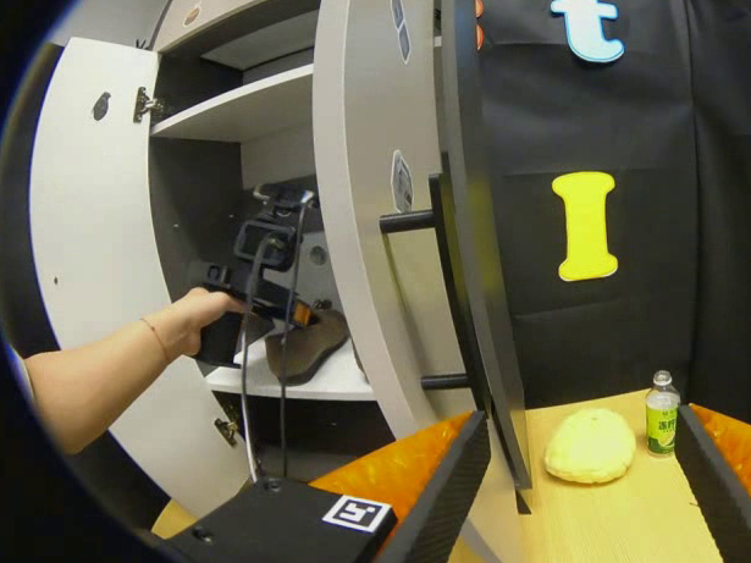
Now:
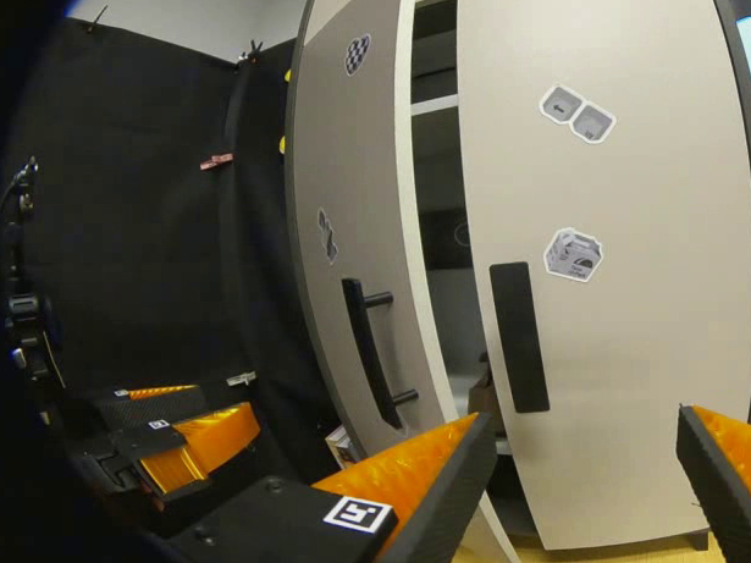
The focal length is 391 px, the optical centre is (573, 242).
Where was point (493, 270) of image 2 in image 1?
moved
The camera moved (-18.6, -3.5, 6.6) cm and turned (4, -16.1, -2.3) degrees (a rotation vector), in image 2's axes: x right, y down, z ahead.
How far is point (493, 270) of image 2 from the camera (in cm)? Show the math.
Match in image 1: it moved, so can't triangulate
Estimated depth ≈ 33.5 cm
